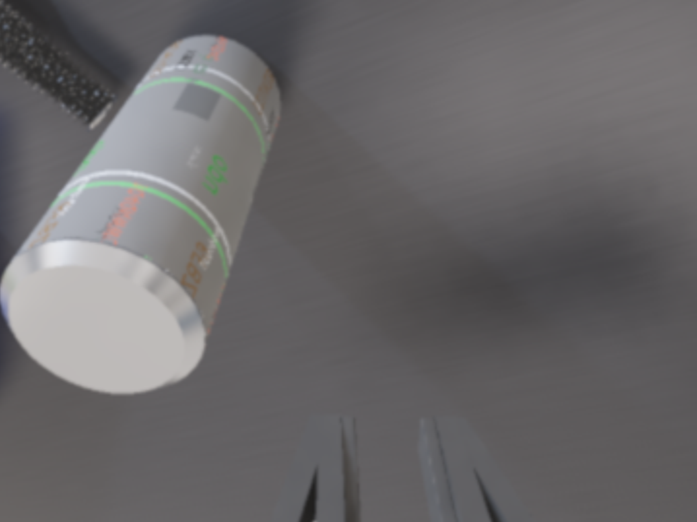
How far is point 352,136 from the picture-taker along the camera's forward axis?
0.283 metres

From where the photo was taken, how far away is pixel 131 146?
0.191m

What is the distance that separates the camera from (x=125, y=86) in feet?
0.902

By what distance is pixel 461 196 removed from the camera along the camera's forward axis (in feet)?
0.977

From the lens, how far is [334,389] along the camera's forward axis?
1.260ft

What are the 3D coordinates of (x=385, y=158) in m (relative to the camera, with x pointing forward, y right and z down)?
(0.288, 0.015, -0.043)

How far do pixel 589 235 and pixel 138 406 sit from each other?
26.8cm

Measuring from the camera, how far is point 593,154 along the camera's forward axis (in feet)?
0.919

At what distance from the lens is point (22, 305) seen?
0.167 m

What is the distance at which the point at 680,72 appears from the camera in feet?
0.841

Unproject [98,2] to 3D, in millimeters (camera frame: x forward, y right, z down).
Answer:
(253, -95, -98)

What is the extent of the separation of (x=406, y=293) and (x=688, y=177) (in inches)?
5.09
